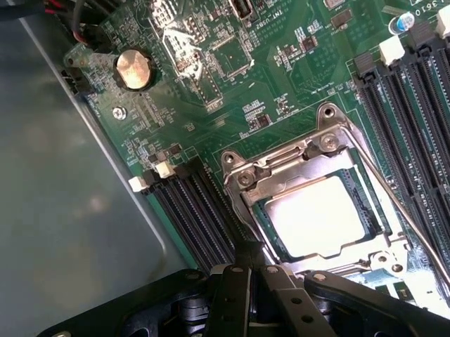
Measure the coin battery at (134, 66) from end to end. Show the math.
Physical size ~ 2.1 cm
Edge pixels: (125, 51), (146, 87)
Apparent size = sqrt((146 - 125)**2 + (87 - 51)**2) = 42 px
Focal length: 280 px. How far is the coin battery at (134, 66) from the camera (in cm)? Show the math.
Distance from the camera = focal length * physical size / apparent size = 280 * 2.1 / 42 = 14.0 cm
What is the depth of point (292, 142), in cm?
13.9
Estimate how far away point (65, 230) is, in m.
0.125
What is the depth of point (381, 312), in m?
0.081
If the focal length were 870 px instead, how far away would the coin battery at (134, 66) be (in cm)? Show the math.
Distance from the camera = focal length * physical size / apparent size = 870 * 2.1 / 42 = 43.5 cm
